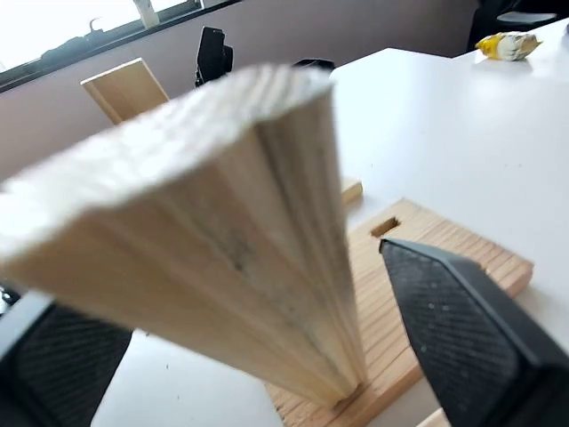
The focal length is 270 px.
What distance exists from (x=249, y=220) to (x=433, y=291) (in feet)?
0.166

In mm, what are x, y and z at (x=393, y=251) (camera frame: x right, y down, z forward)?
(39, 7, 90)

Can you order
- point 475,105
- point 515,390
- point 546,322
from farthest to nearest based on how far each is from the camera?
point 475,105
point 546,322
point 515,390

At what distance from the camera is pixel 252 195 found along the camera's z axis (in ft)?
0.206

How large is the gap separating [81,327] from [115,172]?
3.7 centimetres

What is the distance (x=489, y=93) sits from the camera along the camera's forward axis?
1.583ft

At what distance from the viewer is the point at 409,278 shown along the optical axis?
0.081 metres

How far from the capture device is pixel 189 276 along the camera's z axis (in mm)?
67

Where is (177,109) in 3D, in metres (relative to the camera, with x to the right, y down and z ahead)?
(-0.028, -0.034, 0.077)

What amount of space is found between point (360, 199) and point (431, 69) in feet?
1.560

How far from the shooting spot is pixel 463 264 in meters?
0.066

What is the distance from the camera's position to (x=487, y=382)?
53 millimetres

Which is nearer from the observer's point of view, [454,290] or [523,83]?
[454,290]

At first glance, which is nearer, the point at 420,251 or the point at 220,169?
the point at 220,169

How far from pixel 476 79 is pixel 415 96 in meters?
0.116

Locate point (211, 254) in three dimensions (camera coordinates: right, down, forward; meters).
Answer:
(-0.016, 0.006, 0.066)

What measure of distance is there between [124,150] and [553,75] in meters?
0.725

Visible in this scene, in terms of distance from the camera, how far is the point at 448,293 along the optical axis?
0.209ft

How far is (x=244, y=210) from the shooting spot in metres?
0.064

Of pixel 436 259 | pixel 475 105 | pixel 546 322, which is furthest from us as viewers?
pixel 475 105

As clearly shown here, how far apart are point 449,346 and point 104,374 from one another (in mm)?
86

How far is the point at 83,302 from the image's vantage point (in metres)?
0.061

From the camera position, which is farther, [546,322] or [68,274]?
[546,322]
